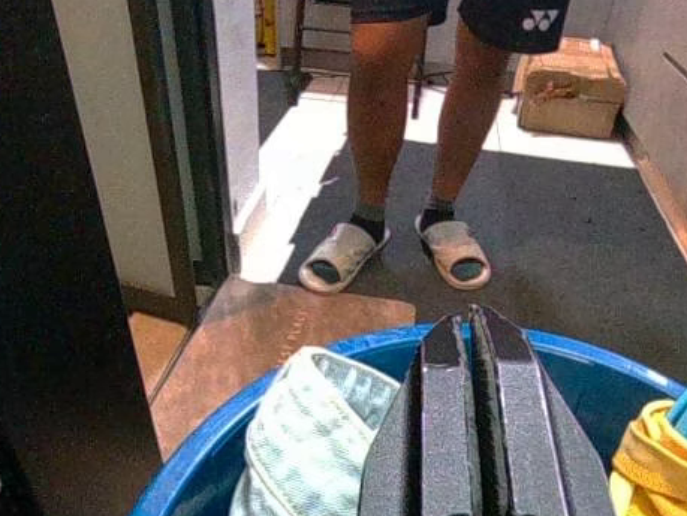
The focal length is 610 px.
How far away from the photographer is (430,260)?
47.41 inches

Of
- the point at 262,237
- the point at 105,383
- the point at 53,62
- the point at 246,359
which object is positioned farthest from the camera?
the point at 262,237

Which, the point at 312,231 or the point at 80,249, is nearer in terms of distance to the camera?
the point at 80,249

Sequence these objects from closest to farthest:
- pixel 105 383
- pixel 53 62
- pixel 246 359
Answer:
pixel 53 62 < pixel 105 383 < pixel 246 359

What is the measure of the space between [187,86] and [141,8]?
0.17 meters

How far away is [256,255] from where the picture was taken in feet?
3.98

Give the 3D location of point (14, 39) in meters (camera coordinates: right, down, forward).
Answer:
(-0.107, -0.071, 0.206)

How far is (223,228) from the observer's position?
109.3cm

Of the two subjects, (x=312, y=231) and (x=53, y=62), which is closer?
(x=53, y=62)

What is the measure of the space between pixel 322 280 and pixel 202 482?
2.819ft

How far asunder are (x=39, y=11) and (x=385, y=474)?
21.1 centimetres

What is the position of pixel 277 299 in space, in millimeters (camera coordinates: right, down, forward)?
(-115, 74, 1092)

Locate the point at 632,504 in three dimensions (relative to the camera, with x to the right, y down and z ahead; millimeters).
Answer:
(128, 110, 261)

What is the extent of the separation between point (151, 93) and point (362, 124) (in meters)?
0.35

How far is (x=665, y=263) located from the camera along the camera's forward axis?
1229 mm

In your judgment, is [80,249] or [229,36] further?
[229,36]

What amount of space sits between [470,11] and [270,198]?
0.62 m

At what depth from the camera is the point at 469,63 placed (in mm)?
1052

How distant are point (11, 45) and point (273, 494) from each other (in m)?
0.18

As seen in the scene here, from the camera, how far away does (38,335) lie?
9.36 inches

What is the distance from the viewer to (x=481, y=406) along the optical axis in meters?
0.08

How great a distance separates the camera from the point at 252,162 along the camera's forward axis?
121.8cm

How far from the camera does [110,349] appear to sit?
0.29 metres
